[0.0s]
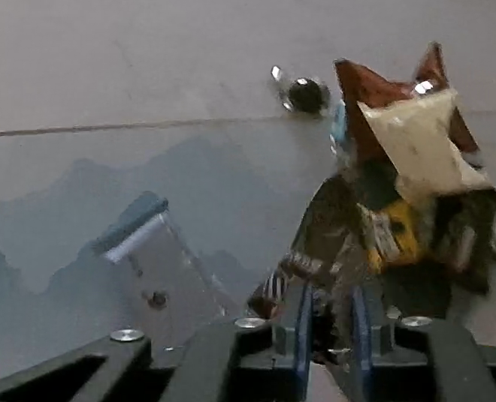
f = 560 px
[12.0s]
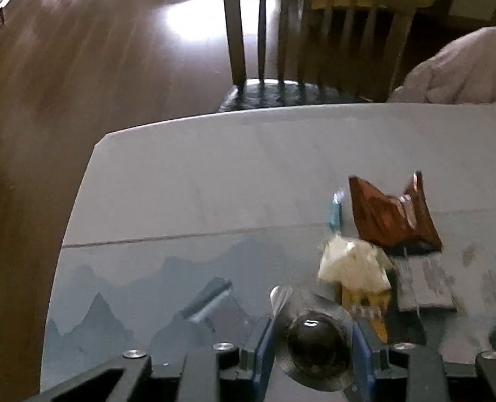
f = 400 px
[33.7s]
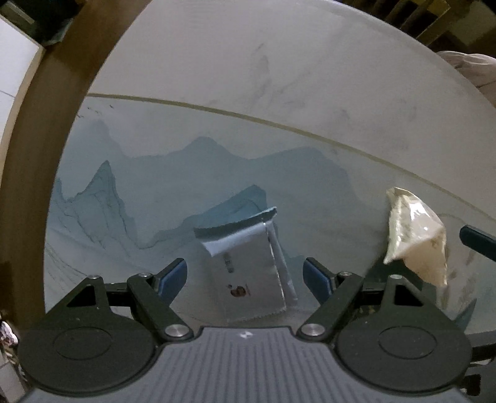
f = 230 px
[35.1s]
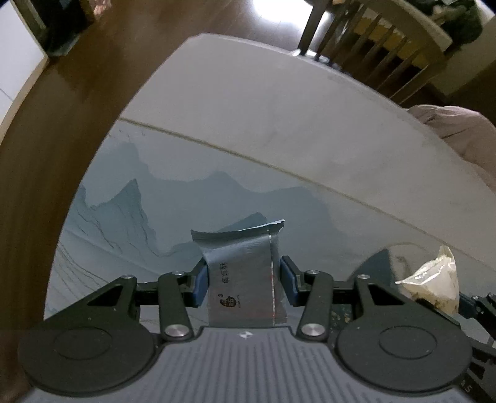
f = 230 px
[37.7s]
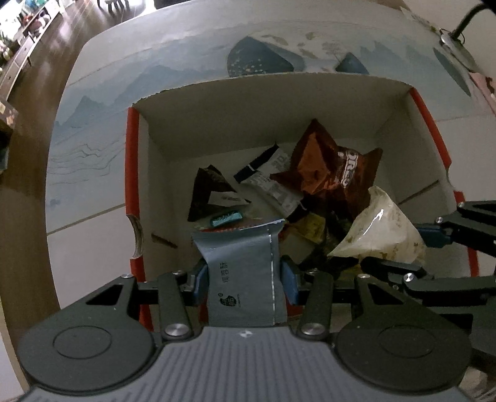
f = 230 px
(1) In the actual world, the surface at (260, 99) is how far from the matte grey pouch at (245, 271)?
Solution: roughly 14.5 cm
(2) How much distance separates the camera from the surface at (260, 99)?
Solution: roughly 18.8 cm
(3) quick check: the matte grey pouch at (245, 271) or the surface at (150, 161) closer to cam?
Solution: the matte grey pouch at (245, 271)
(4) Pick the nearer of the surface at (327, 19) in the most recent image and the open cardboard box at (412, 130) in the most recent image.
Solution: the open cardboard box at (412, 130) in the most recent image
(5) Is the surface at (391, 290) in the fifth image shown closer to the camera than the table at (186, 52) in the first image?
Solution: yep
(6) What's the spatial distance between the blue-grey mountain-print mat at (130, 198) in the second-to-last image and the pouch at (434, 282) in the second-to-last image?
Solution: roughly 30.4 cm
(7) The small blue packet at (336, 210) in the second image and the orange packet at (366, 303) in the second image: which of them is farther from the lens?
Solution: the small blue packet
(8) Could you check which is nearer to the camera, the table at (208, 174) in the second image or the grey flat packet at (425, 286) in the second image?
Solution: the grey flat packet
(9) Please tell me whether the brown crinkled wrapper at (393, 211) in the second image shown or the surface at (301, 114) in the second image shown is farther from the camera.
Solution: the surface at (301, 114) in the second image shown
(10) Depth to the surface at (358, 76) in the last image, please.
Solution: roughly 16.8 cm
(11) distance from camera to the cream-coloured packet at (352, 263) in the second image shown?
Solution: roughly 37.3 cm
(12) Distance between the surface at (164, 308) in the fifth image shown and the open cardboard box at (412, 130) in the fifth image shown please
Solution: roughly 27.0 cm
